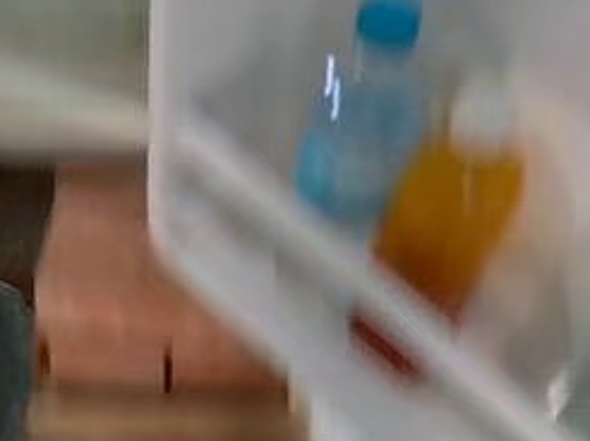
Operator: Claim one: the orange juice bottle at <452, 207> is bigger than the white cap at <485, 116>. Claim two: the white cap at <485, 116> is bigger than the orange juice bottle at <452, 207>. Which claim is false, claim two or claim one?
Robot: Claim two.
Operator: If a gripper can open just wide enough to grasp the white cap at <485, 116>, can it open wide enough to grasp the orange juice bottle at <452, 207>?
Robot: No.
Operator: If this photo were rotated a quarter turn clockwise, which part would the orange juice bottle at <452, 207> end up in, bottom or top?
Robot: Bottom.
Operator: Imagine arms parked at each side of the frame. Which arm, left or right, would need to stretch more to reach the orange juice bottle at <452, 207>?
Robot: Left.
